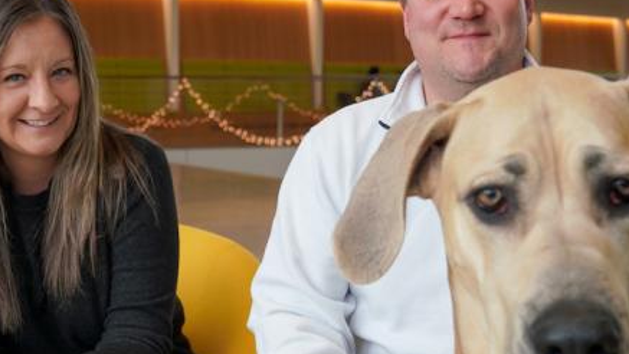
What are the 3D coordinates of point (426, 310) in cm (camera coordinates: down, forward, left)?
(24, 194, -20)

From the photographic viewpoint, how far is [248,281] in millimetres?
2596

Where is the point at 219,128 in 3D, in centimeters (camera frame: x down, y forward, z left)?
(-63, 1466, 125)

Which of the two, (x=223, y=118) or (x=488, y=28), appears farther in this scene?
(x=223, y=118)

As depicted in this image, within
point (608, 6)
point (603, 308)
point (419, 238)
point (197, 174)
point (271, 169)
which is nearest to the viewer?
point (603, 308)

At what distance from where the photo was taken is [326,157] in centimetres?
206

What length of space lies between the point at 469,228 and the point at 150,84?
43.8 feet

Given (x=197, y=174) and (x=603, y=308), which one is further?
(x=197, y=174)

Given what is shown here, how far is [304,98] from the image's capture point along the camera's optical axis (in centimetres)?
1546

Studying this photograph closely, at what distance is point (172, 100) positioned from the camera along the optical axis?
47.9 ft

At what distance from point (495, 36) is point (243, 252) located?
0.91 meters

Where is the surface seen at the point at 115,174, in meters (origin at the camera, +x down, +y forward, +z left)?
(0.00, 2.27, 0.40)

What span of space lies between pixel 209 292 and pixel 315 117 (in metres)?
12.8

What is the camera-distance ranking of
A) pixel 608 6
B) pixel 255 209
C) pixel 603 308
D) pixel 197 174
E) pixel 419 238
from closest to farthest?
pixel 603 308, pixel 419 238, pixel 255 209, pixel 197 174, pixel 608 6

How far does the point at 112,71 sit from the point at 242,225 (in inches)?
413

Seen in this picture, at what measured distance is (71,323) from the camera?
7.32 feet

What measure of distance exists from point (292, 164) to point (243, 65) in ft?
57.1

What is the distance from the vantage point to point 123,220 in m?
2.23

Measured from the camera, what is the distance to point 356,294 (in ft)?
6.63

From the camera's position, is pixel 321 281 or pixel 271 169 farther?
pixel 271 169

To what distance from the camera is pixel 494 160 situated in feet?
4.12

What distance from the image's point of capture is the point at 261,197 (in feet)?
32.0

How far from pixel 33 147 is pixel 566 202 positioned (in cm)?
129
